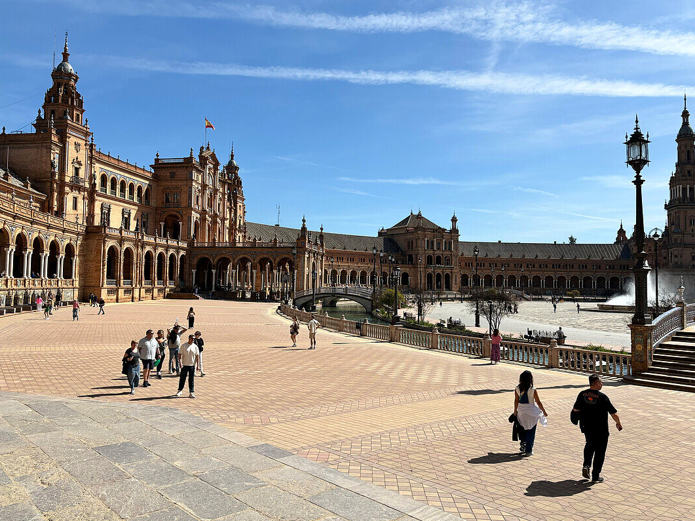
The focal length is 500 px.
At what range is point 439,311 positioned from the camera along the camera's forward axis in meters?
74.4

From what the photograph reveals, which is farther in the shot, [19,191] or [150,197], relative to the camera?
[150,197]

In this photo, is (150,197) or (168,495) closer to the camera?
(168,495)

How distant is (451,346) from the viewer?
22.9 metres

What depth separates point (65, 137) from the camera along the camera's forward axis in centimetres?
5742

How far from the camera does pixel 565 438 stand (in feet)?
29.9

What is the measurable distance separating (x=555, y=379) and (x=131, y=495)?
13.3m

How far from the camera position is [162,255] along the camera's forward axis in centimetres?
6889

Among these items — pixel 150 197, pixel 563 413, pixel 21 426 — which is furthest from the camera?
pixel 150 197

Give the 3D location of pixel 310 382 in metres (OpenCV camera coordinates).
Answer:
(-1.07, 3.49, 14.23)

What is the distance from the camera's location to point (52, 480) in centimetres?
651

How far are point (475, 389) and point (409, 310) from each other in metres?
58.9

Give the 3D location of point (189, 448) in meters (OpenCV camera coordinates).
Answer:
(-2.52, 3.00, 7.93)

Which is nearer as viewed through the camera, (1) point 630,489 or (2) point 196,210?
(1) point 630,489

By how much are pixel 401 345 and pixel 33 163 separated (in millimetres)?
51653

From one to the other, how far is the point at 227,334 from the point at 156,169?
58942mm

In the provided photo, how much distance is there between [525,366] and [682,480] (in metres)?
11.4

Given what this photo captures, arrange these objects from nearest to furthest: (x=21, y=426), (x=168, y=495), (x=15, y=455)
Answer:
(x=168, y=495) → (x=15, y=455) → (x=21, y=426)

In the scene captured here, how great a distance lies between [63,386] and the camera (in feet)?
41.3

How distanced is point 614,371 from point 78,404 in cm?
1540

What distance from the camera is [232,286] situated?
77.8 metres

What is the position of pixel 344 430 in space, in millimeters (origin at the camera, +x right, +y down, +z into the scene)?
(-61, 3223, 9400)

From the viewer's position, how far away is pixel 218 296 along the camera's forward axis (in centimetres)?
6912
